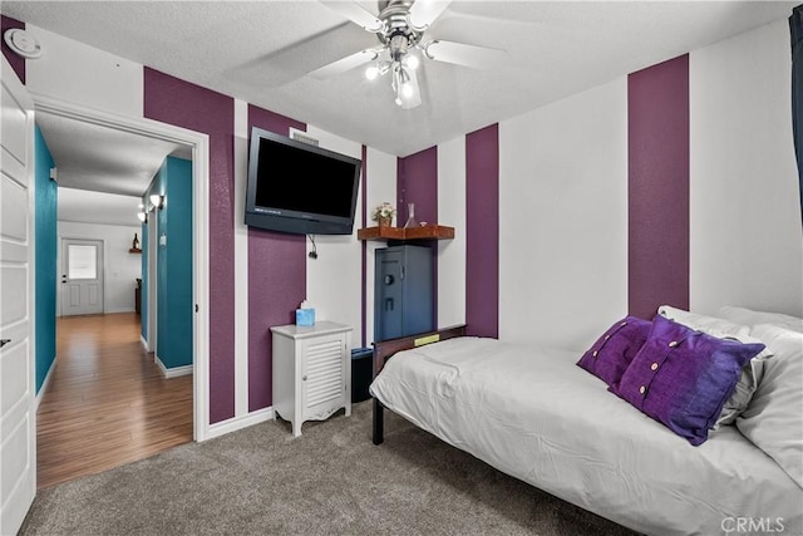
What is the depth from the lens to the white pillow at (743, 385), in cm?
124.0
